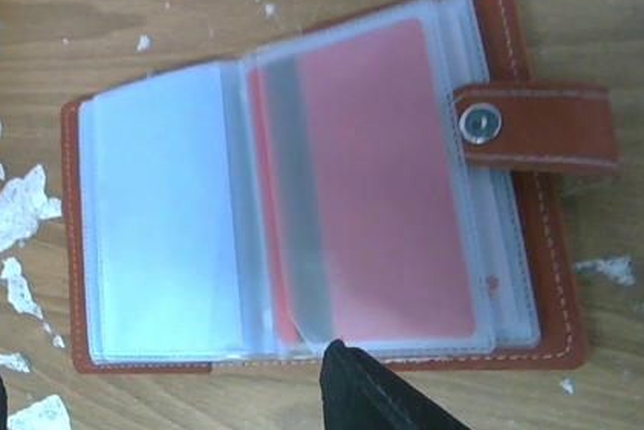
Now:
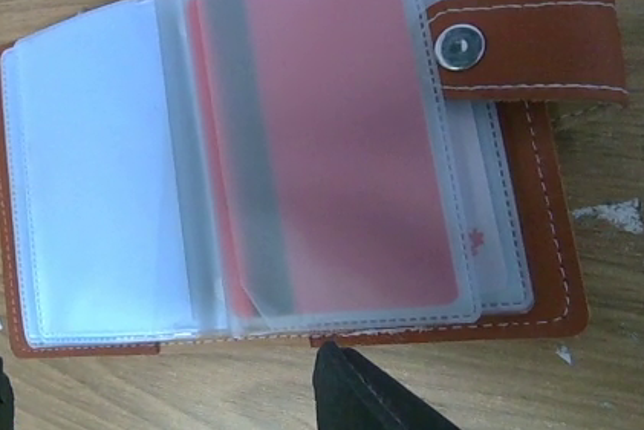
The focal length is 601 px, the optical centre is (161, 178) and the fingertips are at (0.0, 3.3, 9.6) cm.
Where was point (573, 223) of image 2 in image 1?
[574, 274]
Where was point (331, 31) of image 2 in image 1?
[372, 104]
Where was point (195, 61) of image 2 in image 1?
[253, 122]
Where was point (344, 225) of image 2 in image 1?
[380, 267]
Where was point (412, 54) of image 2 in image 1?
[440, 127]
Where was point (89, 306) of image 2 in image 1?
[148, 329]
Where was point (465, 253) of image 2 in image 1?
[482, 295]
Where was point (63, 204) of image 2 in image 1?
[130, 238]
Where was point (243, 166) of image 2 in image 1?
[294, 213]
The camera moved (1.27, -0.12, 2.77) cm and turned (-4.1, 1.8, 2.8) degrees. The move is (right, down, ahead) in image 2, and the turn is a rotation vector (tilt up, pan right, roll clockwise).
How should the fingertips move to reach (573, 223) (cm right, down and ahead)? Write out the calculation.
Match in image 1: (574, 274)
Lens distortion: small
Without the rotation = (574, 274) rotated by (4.1, -1.8, -2.8) degrees = (547, 210)
Parallax in x = 547 - 573 = -26 px
Pixels from centre = 547 - 161 = 386 px
Depth = (focal length * move right - pixels from centre * move ahead) / parallax = (601 * 1.27 - 386 * 2.77) / (-26) = (763.27 - 1069.22) / (-26) = -305.95 / (-26) = 11.8 cm
Right of the camera = (x - centre x) * depth / focal length = (573 - 161) * 11.8 / 601 = 8.1 cm
Down from the camera = (y - centre y) * depth / focal length = (223 - 178) * 11.8 / 601 = 0.9 cm
Offset = (right, down, depth) - fingertips = (8.1, 0.9, 11.8) - (0.0, 3.3, 9.6) = (8.1, -2.4, 2.2) cm
Would closing now pinch that exact spot? no
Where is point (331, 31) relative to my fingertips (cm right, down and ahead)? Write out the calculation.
Match in image 1: (372, 104)
Lens distortion: small
Without the rotation = (372, 104) rotated by (4.1, -1.8, -2.8) degrees = (349, 51)
Parallax in y = 51 - 31 = 20 px
Pixels from centre = 51 - 178 = -127 px
Depth = (focal length * move down - pixels from centre * move ahead) / parallax = (601 * (-0.12) - (-127) * 2.77) / 20 = (-72.12 - (-351.79)) / 20 = 279.67 / 20 = 14.0 cm
Right of the camera = (x - centre x) * depth / focal length = (331 - 161) * 14.0 / 601 = 4.0 cm
Down from the camera = (y - centre y) * depth / focal length = (31 - 178) * 14.0 / 601 = -3.4 cm
Offset = (right, down, depth) - fingertips = (4.0, -3.4, 14.0) - (0.0, 3.3, 9.6) = (4.0, -6.7, 4.4) cm
Would closing now pinch that exact spot? no
